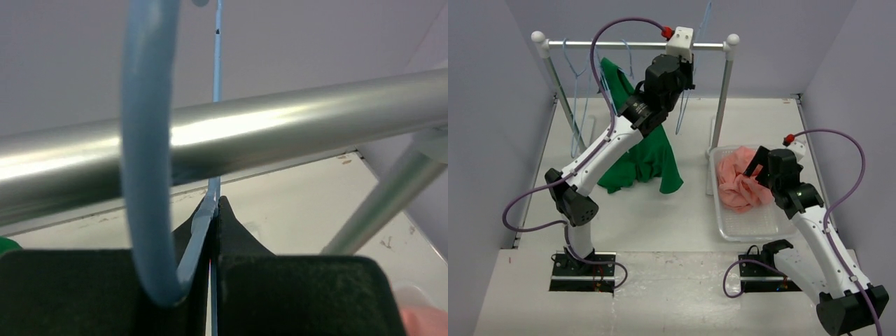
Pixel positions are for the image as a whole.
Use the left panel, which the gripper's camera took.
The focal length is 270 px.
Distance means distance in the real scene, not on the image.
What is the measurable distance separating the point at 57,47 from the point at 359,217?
0.406 m

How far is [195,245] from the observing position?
3.36 inches

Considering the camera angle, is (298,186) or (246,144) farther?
(298,186)

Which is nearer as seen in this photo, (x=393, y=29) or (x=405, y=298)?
(x=405, y=298)

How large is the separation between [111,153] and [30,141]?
0.055 feet

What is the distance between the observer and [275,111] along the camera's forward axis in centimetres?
7.0

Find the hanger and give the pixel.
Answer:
(148, 140)

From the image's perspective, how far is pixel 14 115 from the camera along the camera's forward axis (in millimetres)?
403

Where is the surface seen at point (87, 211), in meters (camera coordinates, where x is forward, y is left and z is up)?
(0.606, 0.316, -0.091)

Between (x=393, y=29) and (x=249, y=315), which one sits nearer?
(x=249, y=315)

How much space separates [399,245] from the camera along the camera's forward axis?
59.9 centimetres

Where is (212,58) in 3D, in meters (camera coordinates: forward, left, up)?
(0.441, 0.027, 0.180)

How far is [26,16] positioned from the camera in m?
0.320

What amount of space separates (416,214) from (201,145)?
775mm

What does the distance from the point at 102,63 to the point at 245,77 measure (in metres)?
0.237

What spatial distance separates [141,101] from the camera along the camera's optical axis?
0.041m

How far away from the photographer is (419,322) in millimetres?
378

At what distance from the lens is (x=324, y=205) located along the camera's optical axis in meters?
0.652
